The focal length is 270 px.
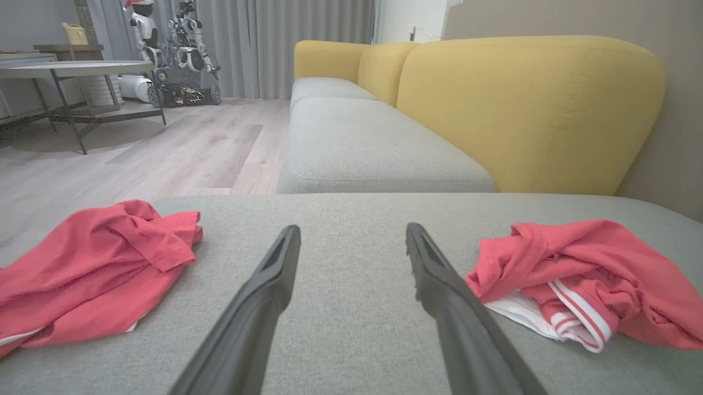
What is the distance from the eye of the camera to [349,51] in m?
2.564

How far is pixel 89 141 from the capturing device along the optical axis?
5.485ft

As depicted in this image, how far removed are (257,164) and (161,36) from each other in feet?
8.828

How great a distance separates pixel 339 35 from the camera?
3.300 metres

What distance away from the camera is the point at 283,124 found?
2401mm

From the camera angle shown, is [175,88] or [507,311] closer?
[507,311]

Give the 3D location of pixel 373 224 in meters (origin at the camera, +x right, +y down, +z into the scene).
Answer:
(0.030, 0.021, 0.374)

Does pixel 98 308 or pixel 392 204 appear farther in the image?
pixel 392 204

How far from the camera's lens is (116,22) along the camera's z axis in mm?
2816

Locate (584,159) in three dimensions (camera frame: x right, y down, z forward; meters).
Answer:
(0.556, -0.120, 0.623)

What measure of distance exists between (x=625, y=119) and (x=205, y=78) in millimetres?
3508

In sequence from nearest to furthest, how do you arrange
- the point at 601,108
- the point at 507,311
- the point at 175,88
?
1. the point at 507,311
2. the point at 601,108
3. the point at 175,88

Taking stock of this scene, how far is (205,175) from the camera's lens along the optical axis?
136.1 cm

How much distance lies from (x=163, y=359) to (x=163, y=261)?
0.092 metres

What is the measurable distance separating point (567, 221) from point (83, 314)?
23.59 inches

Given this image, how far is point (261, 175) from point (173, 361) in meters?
1.296

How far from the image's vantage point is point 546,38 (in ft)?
2.179

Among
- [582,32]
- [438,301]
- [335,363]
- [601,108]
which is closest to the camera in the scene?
[438,301]

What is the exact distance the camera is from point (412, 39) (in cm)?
211.8

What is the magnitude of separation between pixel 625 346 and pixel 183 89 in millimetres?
3445

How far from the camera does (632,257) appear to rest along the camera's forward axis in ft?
0.789

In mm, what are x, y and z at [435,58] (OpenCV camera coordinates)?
(359, -655, 1146)

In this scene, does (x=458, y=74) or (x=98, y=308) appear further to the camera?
(x=458, y=74)
